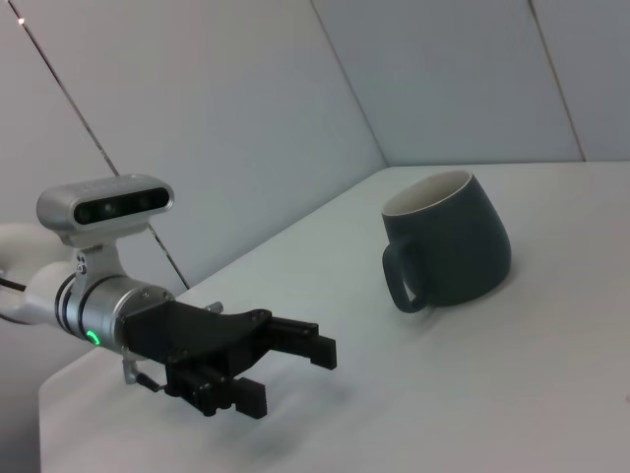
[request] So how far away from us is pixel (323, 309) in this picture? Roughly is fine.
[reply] 0.59 m
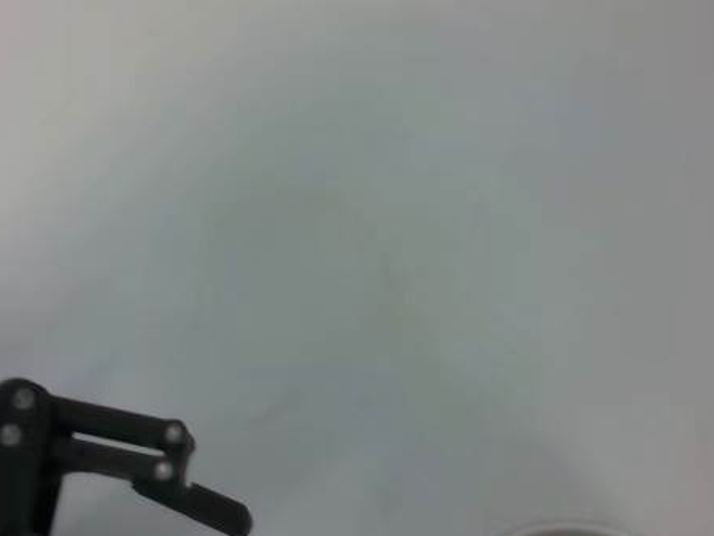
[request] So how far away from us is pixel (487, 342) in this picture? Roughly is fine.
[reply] 0.38 m
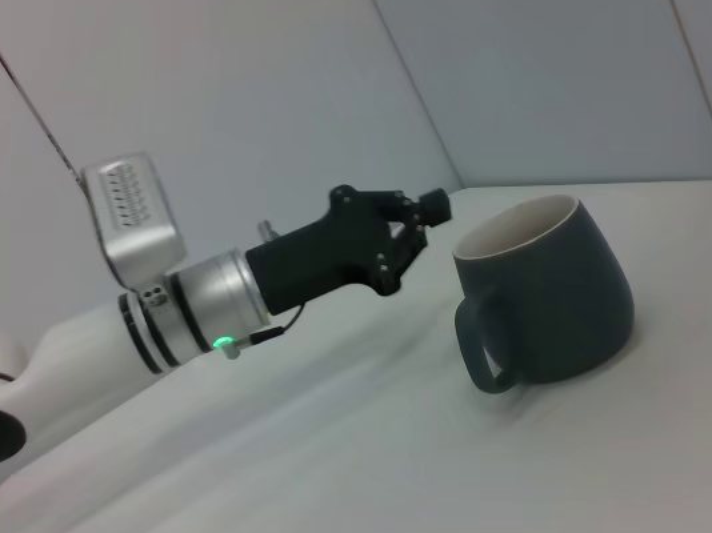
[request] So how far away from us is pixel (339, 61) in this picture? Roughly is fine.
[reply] 0.92 m
